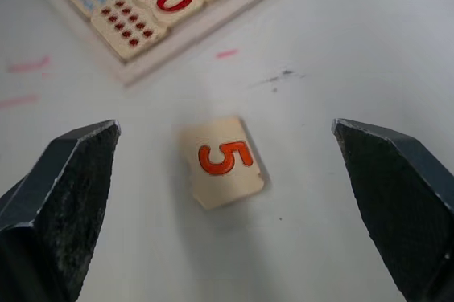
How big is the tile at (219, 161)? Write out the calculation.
Real size ≈ 3.6 cm
Edges: (208, 124), (232, 201)
Apparent size = √((232 − 208)² + (201 − 124)²) = 81 px
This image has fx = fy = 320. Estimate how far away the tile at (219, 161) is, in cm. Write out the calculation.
Depth = focal length × real size / apparent size = 320 × 3.6 / 81 = 14.2 cm
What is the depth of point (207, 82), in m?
0.15
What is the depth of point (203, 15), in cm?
17.0
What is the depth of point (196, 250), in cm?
11.9
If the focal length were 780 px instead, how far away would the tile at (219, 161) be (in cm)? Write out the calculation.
Depth = focal length × real size / apparent size = 780 × 3.6 / 81 = 34.7 cm
